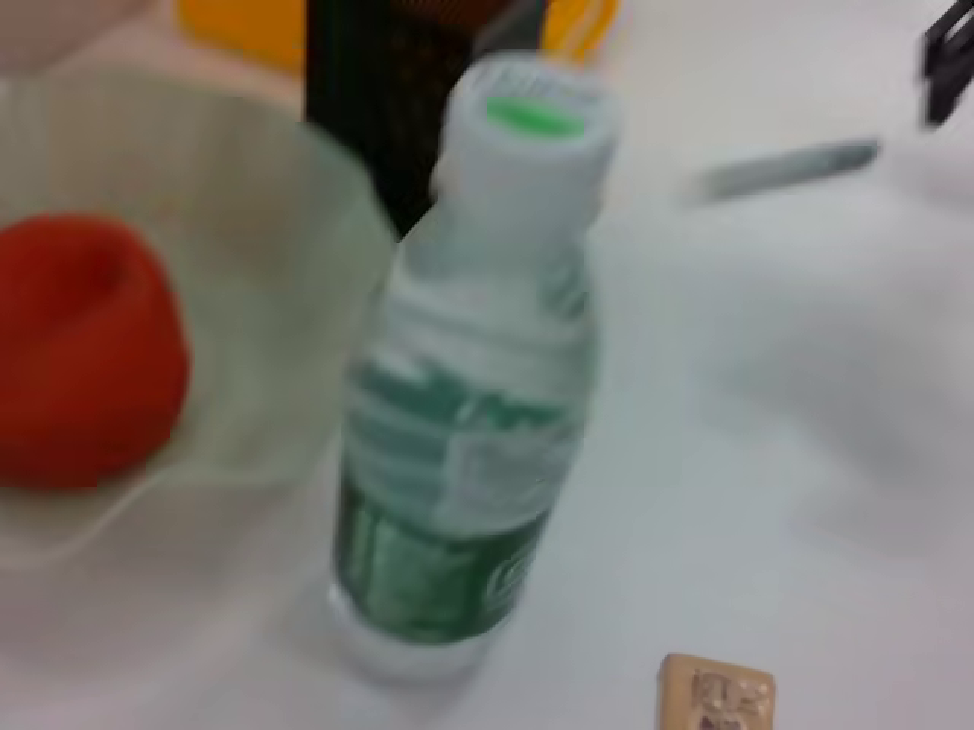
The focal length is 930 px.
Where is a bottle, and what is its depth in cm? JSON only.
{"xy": [474, 382], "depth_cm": 19.3}
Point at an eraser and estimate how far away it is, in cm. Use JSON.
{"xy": [716, 698], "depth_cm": 28.2}
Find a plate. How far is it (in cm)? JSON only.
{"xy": [291, 228], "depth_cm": 37.5}
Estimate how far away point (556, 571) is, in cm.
31.6
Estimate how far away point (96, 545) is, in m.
0.299
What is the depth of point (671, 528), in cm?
33.5
